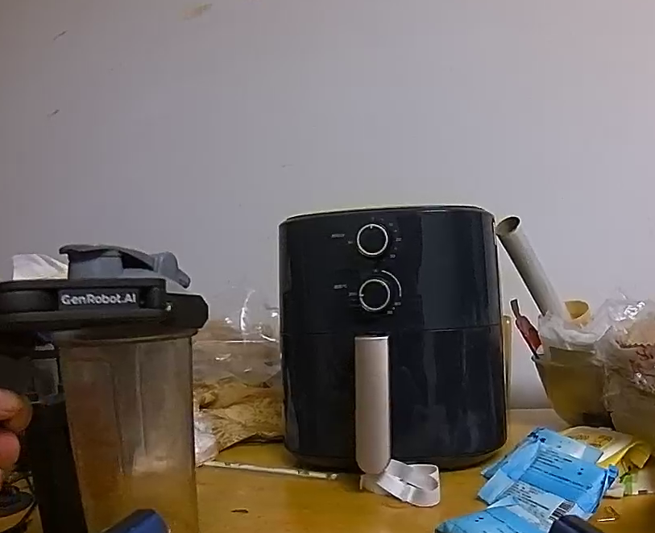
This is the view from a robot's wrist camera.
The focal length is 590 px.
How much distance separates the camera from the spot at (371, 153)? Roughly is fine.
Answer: approx. 1.19 metres
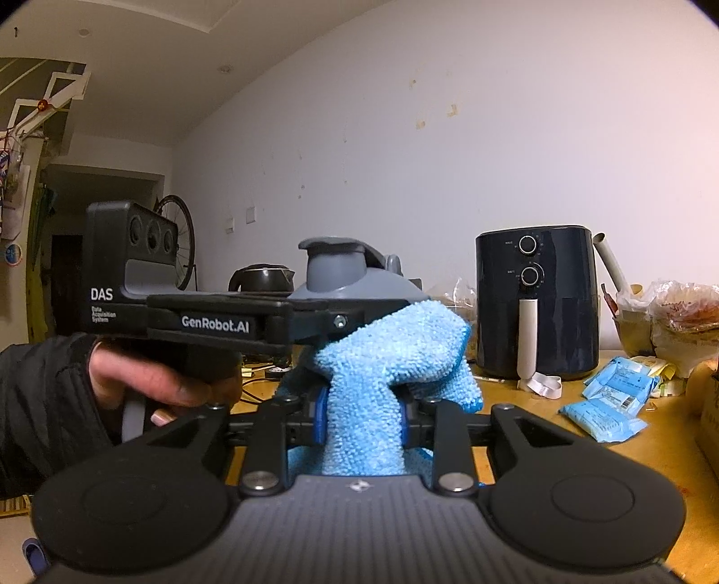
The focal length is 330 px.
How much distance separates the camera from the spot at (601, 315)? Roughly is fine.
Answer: approx. 0.79 metres
